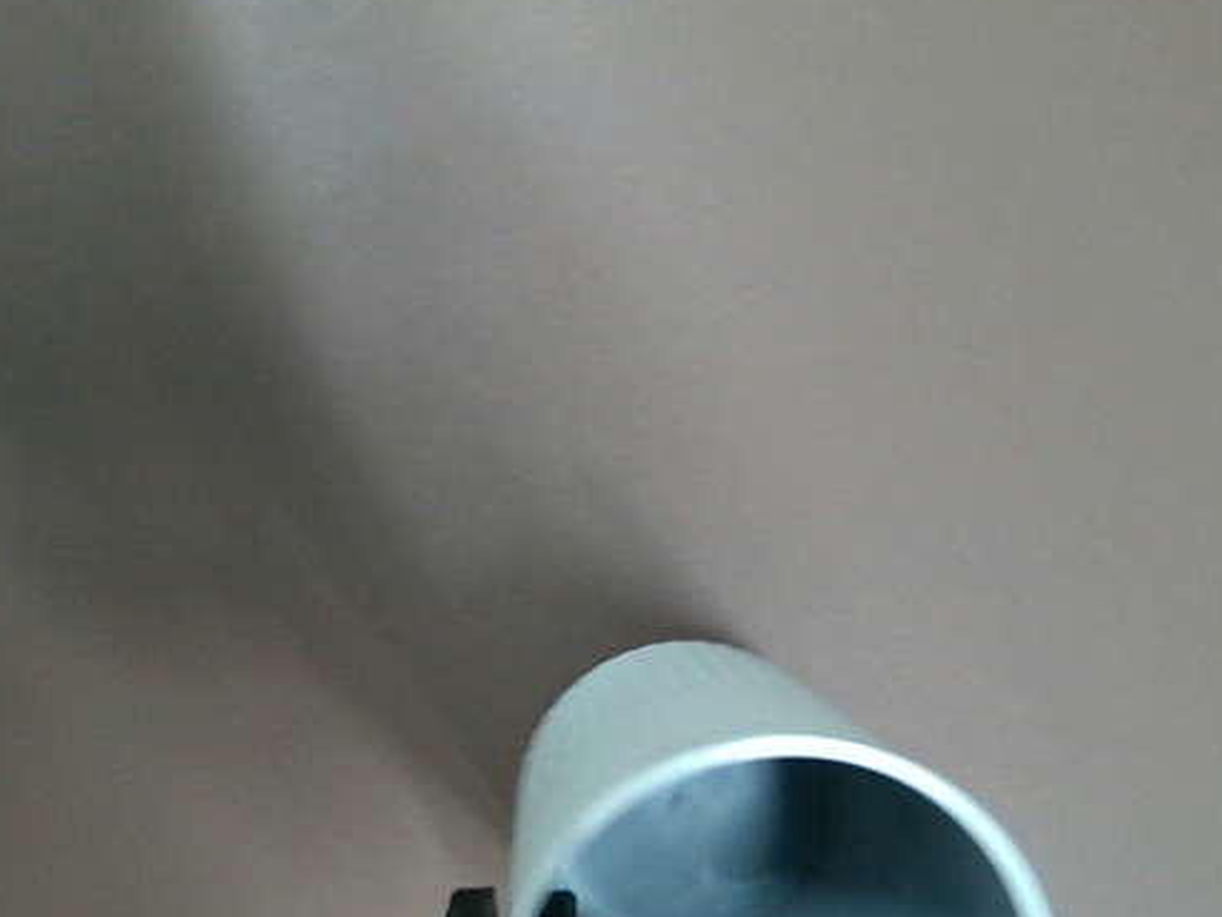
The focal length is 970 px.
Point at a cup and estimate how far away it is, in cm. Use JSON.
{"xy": [763, 865], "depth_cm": 21.9}
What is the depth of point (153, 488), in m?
0.241
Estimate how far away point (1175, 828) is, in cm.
23.3
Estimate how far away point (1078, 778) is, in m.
0.234
